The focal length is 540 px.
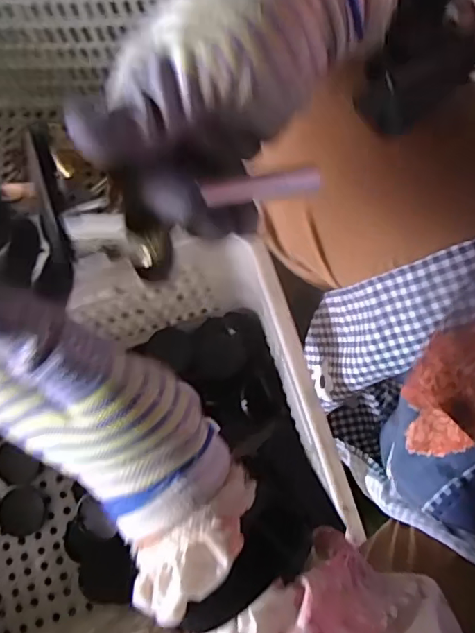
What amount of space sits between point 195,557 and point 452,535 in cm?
20.8

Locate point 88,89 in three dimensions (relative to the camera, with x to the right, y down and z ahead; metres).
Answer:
(-0.215, -0.331, 0.835)

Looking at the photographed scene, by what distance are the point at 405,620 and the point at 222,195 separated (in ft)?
0.674

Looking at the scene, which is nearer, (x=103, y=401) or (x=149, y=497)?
(x=103, y=401)

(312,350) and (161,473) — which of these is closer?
(161,473)

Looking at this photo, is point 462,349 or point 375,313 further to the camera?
point 375,313

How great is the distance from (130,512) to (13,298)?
3.96 inches

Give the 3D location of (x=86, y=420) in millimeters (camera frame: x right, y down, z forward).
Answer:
(-54, 38, 200)

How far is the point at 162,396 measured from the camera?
210 mm

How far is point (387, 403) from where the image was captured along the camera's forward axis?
512mm

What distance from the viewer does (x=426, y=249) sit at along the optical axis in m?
0.388

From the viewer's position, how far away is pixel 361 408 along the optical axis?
566 millimetres

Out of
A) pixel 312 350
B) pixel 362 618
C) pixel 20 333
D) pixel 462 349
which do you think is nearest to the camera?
pixel 20 333

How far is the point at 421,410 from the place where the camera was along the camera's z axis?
356mm

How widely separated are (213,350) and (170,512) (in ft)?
1.516

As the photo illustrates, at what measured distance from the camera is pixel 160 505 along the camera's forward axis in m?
0.222

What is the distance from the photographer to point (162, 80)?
0.705 feet

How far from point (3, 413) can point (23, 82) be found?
75.5 centimetres

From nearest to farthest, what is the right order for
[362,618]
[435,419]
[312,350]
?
[362,618]
[435,419]
[312,350]

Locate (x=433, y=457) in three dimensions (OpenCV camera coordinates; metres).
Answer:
(0.135, 0.097, 0.358)

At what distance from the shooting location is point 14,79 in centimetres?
82.7

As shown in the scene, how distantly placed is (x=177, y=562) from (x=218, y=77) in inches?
7.49

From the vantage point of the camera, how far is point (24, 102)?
0.864 metres
